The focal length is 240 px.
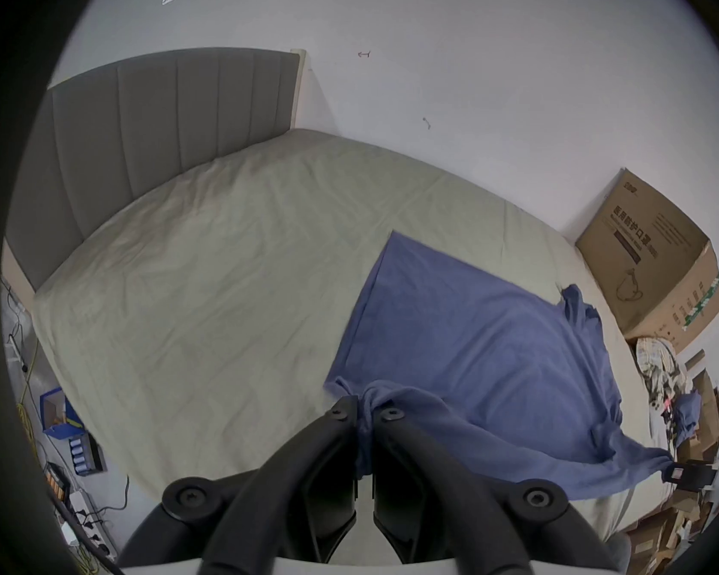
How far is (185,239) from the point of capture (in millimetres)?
341

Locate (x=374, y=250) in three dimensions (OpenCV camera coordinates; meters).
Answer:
(0.025, -0.063, 0.410)

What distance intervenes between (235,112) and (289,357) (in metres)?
0.760

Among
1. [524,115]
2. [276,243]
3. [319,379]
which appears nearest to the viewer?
[319,379]

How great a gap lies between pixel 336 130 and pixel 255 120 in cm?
38.6

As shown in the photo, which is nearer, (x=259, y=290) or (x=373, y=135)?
(x=259, y=290)

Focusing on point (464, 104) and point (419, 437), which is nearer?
point (419, 437)

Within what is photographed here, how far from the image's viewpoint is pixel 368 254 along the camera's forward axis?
15.82 inches

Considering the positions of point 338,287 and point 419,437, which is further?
point 338,287

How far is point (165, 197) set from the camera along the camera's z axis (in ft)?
1.368

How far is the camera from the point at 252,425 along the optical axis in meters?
0.196

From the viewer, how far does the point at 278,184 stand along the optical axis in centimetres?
51.9

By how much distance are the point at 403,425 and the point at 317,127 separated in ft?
3.863

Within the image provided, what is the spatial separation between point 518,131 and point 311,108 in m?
0.882

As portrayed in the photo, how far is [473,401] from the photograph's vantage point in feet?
0.841

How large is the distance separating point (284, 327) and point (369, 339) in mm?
104

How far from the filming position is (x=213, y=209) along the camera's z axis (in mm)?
409

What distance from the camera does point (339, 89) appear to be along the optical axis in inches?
31.53

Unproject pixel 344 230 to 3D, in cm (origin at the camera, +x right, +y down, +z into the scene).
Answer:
(-2.8, -10.4, 43.5)

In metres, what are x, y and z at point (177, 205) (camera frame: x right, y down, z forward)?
(-0.384, -0.174, 0.402)

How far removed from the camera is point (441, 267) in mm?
418

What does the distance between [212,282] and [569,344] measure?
0.636m

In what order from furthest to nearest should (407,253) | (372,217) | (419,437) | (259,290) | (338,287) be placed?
(372,217) > (407,253) > (338,287) > (259,290) > (419,437)
